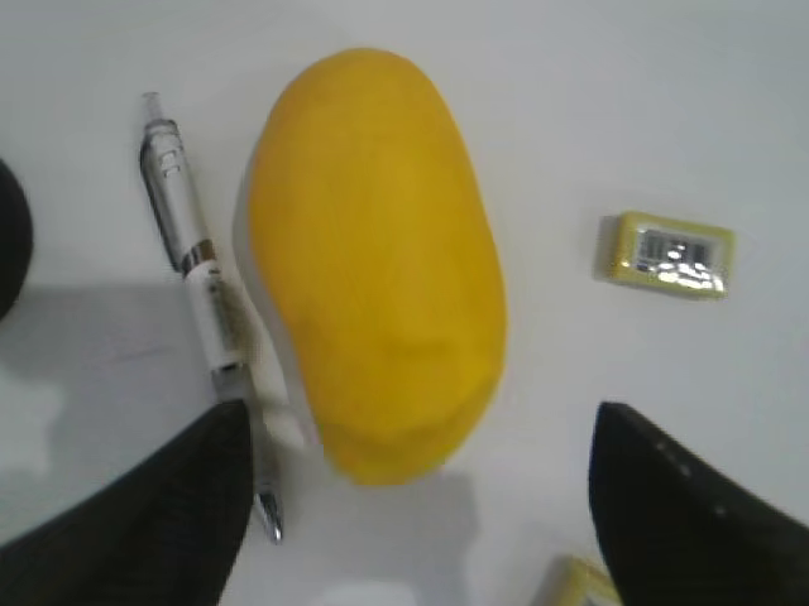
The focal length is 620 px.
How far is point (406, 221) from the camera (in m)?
0.155
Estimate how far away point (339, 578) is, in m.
0.194
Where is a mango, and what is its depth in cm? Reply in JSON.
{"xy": [373, 251], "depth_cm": 15.3}
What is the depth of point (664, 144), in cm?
19.9
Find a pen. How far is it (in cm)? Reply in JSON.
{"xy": [207, 304], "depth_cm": 19.2}
